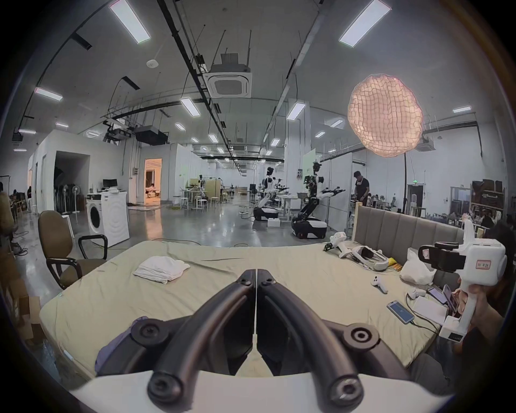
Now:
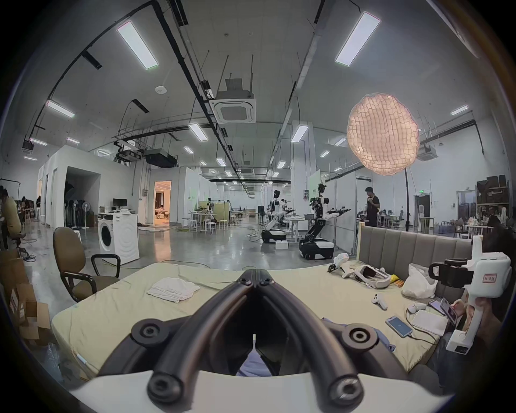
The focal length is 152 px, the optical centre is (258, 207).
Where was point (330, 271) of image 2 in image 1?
[326, 250]
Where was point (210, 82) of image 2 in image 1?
[204, 57]
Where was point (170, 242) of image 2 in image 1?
[161, 221]
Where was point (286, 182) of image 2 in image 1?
[279, 160]
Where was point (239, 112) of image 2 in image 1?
[234, 86]
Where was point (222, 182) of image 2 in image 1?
[214, 159]
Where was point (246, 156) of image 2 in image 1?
[239, 133]
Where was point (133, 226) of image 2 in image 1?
[122, 204]
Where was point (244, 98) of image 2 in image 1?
[240, 71]
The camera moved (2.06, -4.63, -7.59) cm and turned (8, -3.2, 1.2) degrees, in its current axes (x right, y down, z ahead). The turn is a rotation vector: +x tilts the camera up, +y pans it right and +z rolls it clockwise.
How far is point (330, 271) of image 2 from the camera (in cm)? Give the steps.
Same point in image 1: (326, 250)
Lens distortion: too large to triangulate
Depth ~ 109.9 cm
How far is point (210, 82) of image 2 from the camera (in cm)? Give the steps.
Same point in image 1: (204, 57)
Lens distortion: too large to triangulate
Depth ~ 386.0 cm
